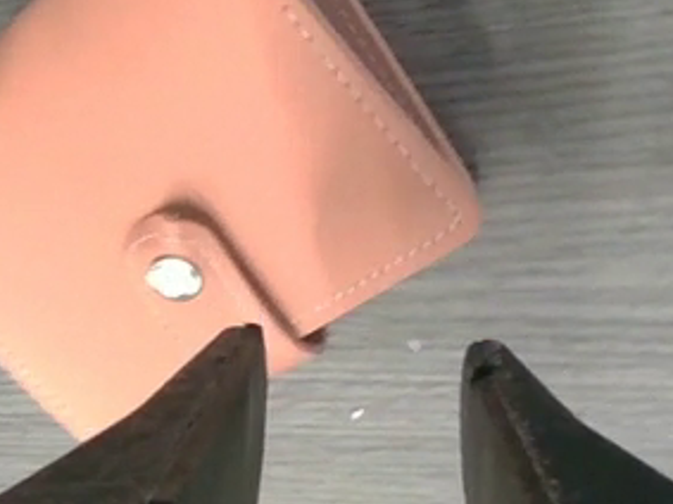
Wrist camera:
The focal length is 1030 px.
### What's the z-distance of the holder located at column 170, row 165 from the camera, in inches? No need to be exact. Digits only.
7

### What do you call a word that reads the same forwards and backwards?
A palindrome

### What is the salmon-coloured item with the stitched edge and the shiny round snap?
It looks like a small wallet or card holder.

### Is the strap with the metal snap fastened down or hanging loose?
Fastened down

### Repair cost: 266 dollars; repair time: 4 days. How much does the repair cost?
The repair costs 266 dollars.

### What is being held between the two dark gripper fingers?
Nothing

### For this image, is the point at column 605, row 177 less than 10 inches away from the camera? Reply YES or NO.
YES

